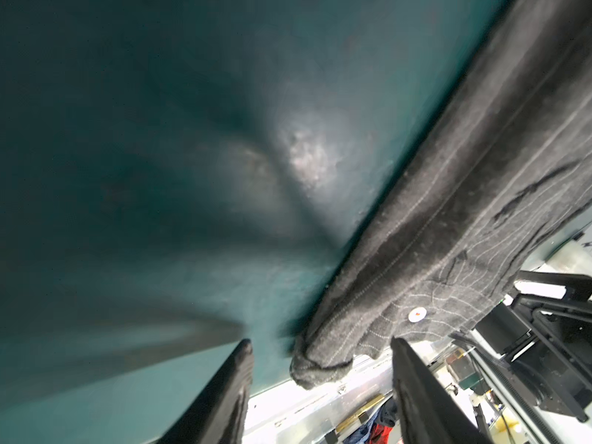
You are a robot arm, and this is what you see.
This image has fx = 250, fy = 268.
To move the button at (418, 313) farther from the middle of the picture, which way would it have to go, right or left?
right
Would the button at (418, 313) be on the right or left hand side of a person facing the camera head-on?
left
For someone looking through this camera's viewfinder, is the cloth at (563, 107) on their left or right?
right
